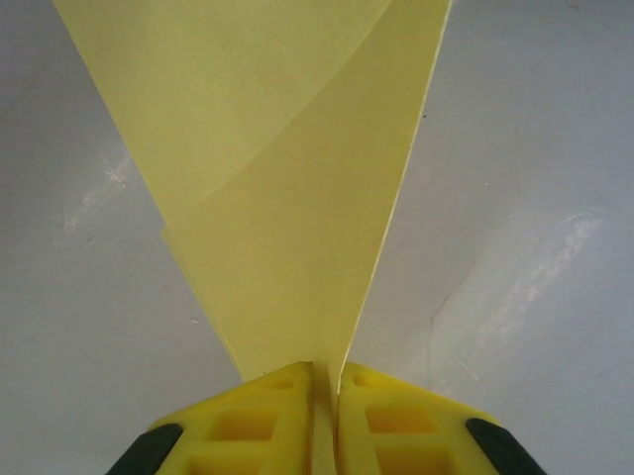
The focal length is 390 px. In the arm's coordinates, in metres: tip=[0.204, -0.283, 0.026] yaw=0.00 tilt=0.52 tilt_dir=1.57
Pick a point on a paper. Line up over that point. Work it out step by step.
Paper: pixel (275, 207)
Spot straight below the gripper: (324, 381)
Error right in the picture ~ -0.013 m
Error up in the picture ~ 0.044 m
Picture right, in the arm's axes = (cos(yaw), sin(yaw)) = (cos(0.00), sin(0.00)) = (1.000, 0.000)
Picture up, in the arm's axes = (-sin(yaw), cos(yaw)) = (0.000, 1.000)
Move = error right * picture right + error up * picture up = -0.013 * (1.000, 0.000) + 0.044 * (0.000, 1.000) = (-0.013, 0.044) m
Target = tip + move = (0.204, -0.283) + (-0.013, 0.044) = (0.191, -0.239) m
Distance to move = sqrt((-0.013)**2 + 0.044**2) = 0.046 m
Lined up before the move (within 0.02 m)? 0.046 >= 0.02, so no
